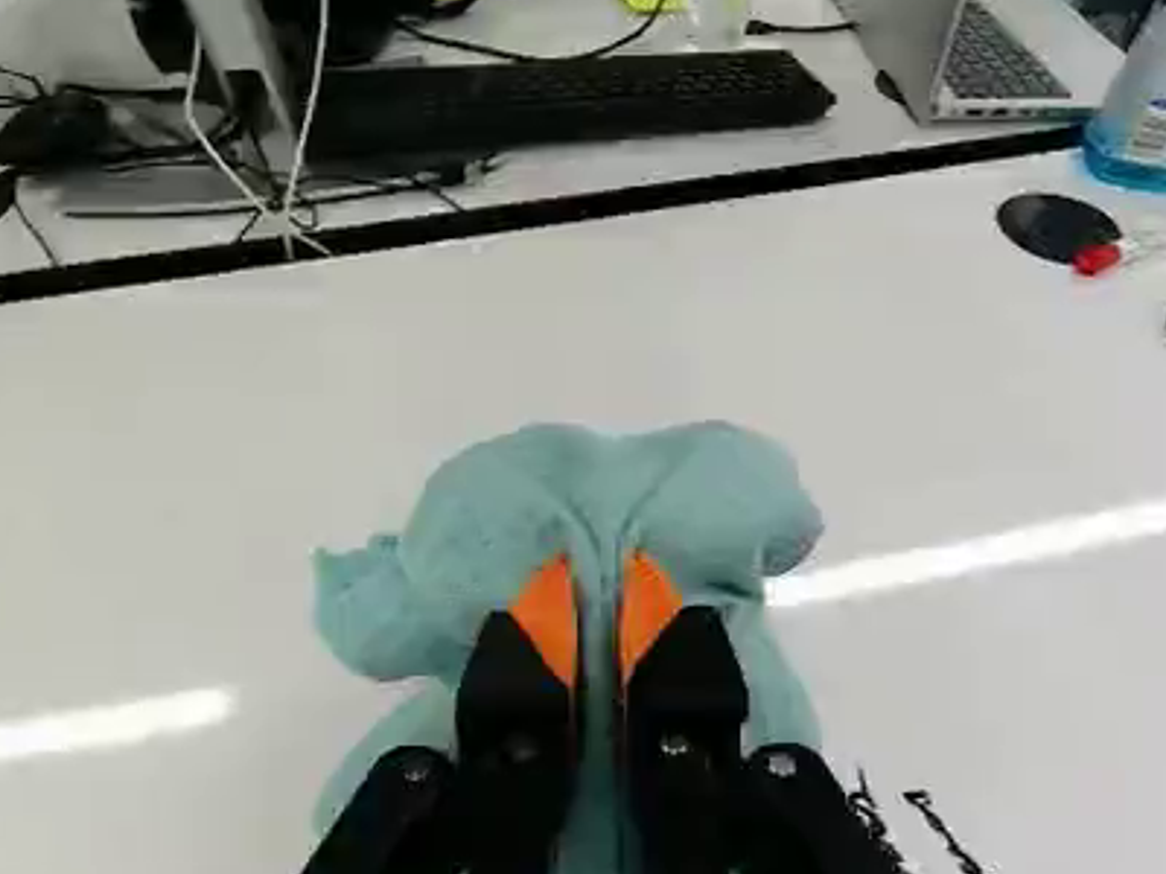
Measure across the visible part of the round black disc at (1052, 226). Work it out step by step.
True span: about 7.0 cm
Edges: (1001, 204), (1092, 243)
Span in pixels = sqrt((1092 - 1001)^2 + (243 - 204)^2) = 99 px
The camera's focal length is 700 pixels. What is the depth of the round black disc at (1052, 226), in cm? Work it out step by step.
Depth = focal length * true span / span in pixels = 700 * 7.0 / 99 = 49.5 cm
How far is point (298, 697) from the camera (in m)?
0.316
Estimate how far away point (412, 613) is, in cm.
19.2
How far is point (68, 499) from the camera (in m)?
0.381
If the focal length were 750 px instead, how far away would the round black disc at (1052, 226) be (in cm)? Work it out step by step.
Depth = focal length * true span / span in pixels = 750 * 7.0 / 99 = 53.0 cm
